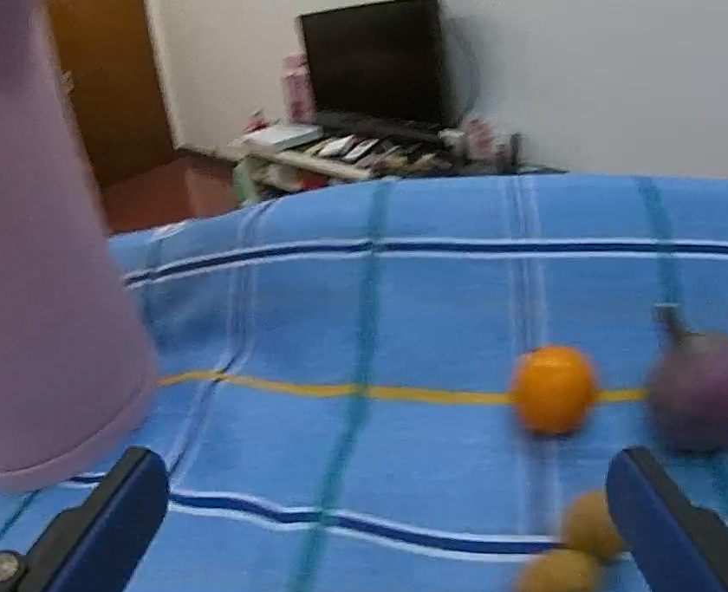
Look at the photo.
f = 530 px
Prompt: The point at <367, 163> — depth?
Response: The depth is 168.7 cm.

Prompt: Tell me which of the point at <416, 446> and the point at <721, 184> is more distant from the lens.
Response: the point at <721, 184>

Prompt: If I'm looking through this camera, how far away is the point at <76, 575>?
Response: Approximately 6.8 cm.

Prompt: Determine the additional camera distance of the point at <575, 40> over the point at <332, 389>.
Response: The gap is 100.6 cm.

Prompt: Tell me the distance from the camera to the point at <0, 556>.
Response: Its depth is about 6.4 cm.

Prompt: Measure the straight-line distance from the point at <575, 40> to the point at <332, 389>.
Response: That's roughly 138.8 cm.

Prompt: If I drew a straight line from the point at <721, 184> to the point at <416, 446>, how long would it be?
Response: That's roughly 23.5 cm.

